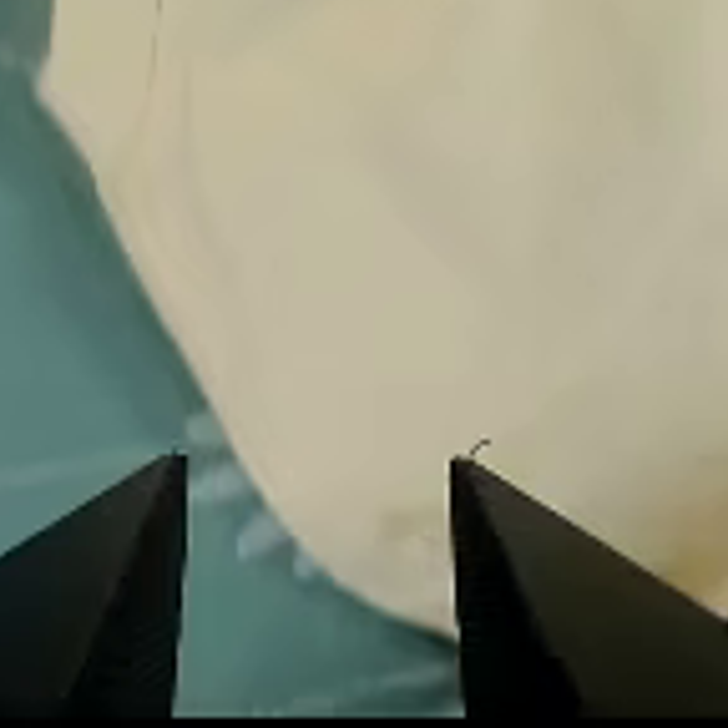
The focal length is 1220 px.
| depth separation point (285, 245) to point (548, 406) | 6.5 centimetres. |
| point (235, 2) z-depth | 26.4 centimetres. |
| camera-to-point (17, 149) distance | 26.0 centimetres. |
